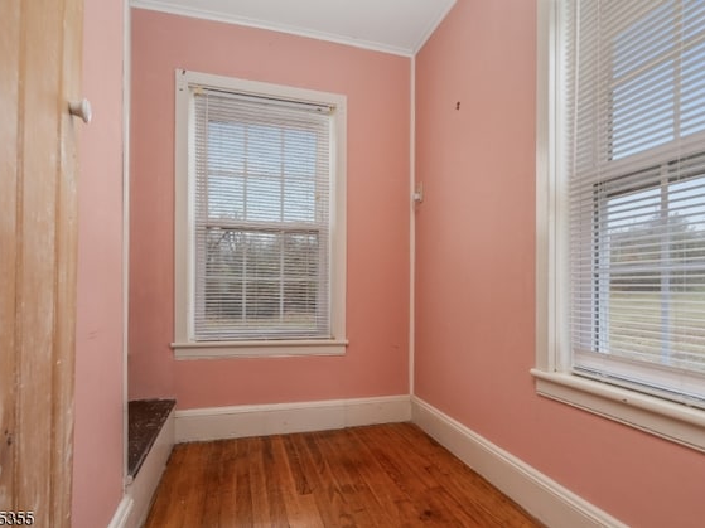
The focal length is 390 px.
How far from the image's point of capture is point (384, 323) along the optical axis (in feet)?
9.00

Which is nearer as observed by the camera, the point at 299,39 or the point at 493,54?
the point at 493,54

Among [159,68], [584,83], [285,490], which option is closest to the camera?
[584,83]

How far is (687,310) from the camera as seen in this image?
1.11 metres

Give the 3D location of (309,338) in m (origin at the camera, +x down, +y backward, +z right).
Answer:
(0.50, -2.64, -0.28)

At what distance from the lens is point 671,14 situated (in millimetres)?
1150

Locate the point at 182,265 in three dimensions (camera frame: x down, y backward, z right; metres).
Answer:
(0.01, -2.43, -1.04)

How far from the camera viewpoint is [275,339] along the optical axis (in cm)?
257

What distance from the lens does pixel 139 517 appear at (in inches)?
62.2

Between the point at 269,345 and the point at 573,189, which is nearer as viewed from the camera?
the point at 573,189

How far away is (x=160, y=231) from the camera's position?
7.94 ft

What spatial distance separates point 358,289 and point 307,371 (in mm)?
647

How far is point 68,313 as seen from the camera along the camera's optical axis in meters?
0.89

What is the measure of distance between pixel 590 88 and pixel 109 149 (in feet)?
5.66

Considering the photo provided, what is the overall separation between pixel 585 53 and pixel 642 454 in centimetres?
144

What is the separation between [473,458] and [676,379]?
1.13 metres

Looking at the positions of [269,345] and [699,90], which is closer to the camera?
[699,90]

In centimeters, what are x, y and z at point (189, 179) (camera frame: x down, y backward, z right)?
(-52, -246, -100)

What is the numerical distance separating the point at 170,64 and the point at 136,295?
1422 millimetres

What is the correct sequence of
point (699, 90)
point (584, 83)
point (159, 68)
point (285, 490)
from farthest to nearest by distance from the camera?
1. point (159, 68)
2. point (285, 490)
3. point (584, 83)
4. point (699, 90)

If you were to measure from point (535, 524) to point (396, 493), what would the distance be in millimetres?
593

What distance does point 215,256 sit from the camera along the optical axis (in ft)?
8.24

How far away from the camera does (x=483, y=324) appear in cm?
199
